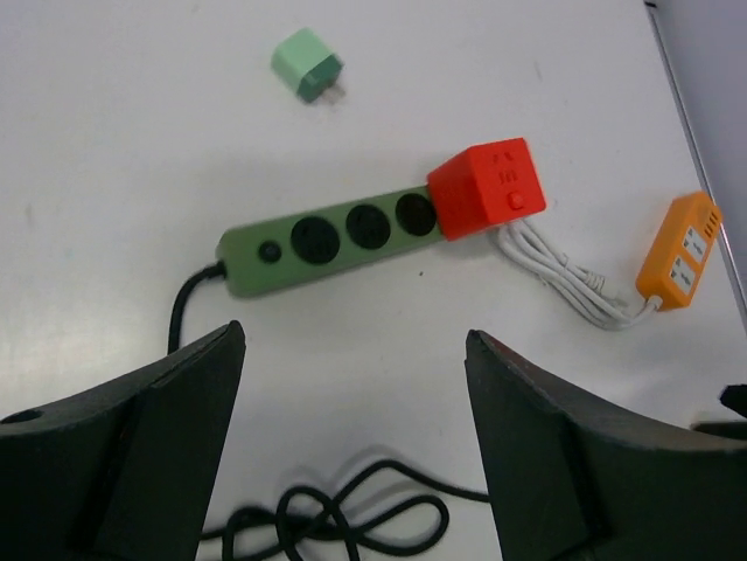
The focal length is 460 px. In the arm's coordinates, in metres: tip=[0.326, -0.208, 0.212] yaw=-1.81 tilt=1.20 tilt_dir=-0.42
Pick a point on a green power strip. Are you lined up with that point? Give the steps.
Green power strip: at (276, 254)
Spot straight below the gripper: (249, 377)
Gap right in the image ≈ 0.007 m
Gap up in the image ≈ 0.083 m
Image right, in the arm's axes = (cos(yaw), sin(yaw)) = (cos(-1.81), sin(-1.81)) = (-0.237, -0.972)
Image up, in the arm's axes = (-sin(yaw), cos(yaw)) = (0.972, -0.237)
Move = gap right × image right + gap up × image up = 0.007 × (-0.237, -0.972) + 0.083 × (0.972, -0.237) = (0.079, -0.026) m
Goal = tip + move = (0.326, -0.208) + (0.079, -0.026) = (0.405, -0.234) m
Length of the move = √(0.079² + (-0.026)²) = 0.083 m
Lined up (within 0.02 m)? 0.083 ≥ 0.02, so no
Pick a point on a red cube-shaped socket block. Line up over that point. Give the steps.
Red cube-shaped socket block: at (486, 187)
Spot straight below the gripper: (249, 377)
Gap right in the image ≈ 0.139 m
Gap up in the image ≈ 0.133 m
Image right, in the arm's axes = (cos(yaw), sin(yaw)) = (cos(-1.81), sin(-1.81)) = (-0.237, -0.972)
Image up, in the arm's axes = (-sin(yaw), cos(yaw)) = (0.972, -0.237)
Move = gap right × image right + gap up × image up = 0.139 × (-0.237, -0.972) + 0.133 × (0.972, -0.237) = (0.096, -0.167) m
Goal = tip + move = (0.326, -0.208) + (0.096, -0.167) = (0.422, -0.375) m
Length of the move = √(0.096² + (-0.167)²) = 0.193 m
Lined up before moving (within 0.02 m)? 0.193 ≥ 0.02, so no
